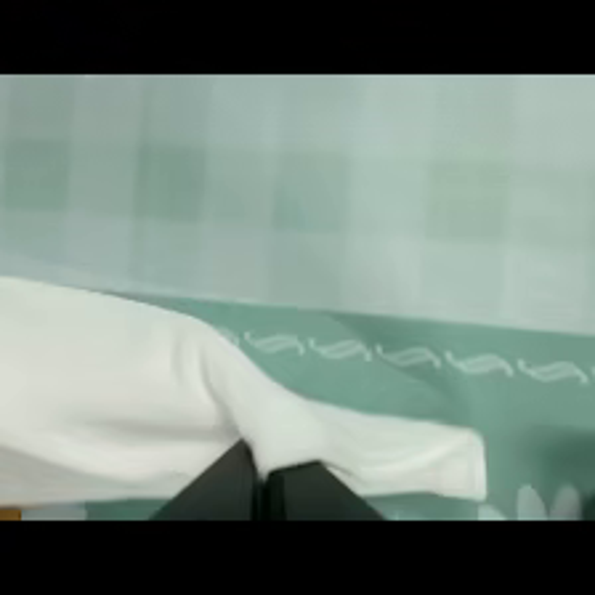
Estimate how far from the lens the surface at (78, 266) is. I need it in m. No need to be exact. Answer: The surface at (78, 266) sits about 0.35 metres away.
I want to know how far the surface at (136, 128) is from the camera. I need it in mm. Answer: It's roughly 340 millimetres from the lens.
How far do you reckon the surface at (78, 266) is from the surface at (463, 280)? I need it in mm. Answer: About 212 millimetres, straight-line.
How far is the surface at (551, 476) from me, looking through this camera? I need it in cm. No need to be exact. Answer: It's roughly 30 centimetres from the lens.
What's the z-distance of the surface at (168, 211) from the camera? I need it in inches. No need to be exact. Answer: Approximately 13 inches.
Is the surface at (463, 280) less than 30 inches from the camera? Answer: yep
